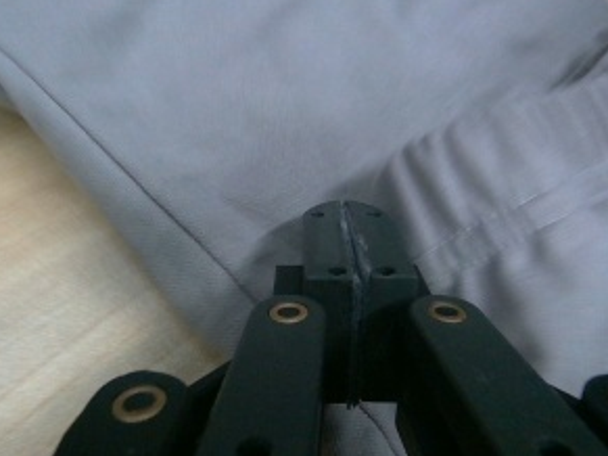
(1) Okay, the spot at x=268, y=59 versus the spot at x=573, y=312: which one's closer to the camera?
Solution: It looks like the spot at x=573, y=312 is nearer.
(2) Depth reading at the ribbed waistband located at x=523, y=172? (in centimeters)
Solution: I'd estimate 12.5 centimetres.
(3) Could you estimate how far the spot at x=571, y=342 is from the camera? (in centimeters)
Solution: 10.6 centimetres from the camera.
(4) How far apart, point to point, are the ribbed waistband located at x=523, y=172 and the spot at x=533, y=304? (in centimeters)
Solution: Approximately 3.8 centimetres.
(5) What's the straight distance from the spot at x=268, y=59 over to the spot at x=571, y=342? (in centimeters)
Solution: approx 10.9 centimetres
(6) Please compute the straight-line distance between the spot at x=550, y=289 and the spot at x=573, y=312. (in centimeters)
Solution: Just about 0.7 centimetres.
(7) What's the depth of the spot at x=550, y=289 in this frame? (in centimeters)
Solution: About 11.2 centimetres.
